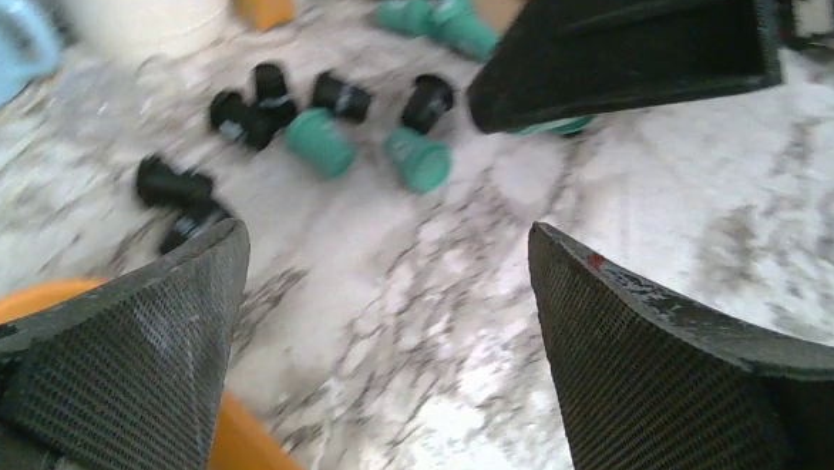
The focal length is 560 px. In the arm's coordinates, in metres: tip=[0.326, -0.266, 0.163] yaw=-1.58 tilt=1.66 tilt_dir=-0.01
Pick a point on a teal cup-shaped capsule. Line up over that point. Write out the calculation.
Teal cup-shaped capsule: pixel (315, 138)
Going straight down, the gripper lands at: (360, 444)
Error right in the image ≈ -0.037 m
Error up in the image ≈ 0.183 m
Image right, in the arm's axes = (cos(yaw), sin(yaw)) = (cos(-1.58), sin(-1.58)) = (-0.009, -1.000)
Image up, in the arm's axes = (-sin(yaw), cos(yaw)) = (1.000, -0.009)
Move = error right * image right + error up * image up = -0.037 * (-0.009, -1.000) + 0.183 * (1.000, -0.009) = (0.183, 0.035) m
Target = tip + move = (0.326, -0.266) + (0.183, 0.035) = (0.509, -0.231) m
Length of the move = sqrt(0.183^2 + 0.035^2) = 0.186 m
Lined up before moving (within 0.02 m)? 0.186 >= 0.02, so no
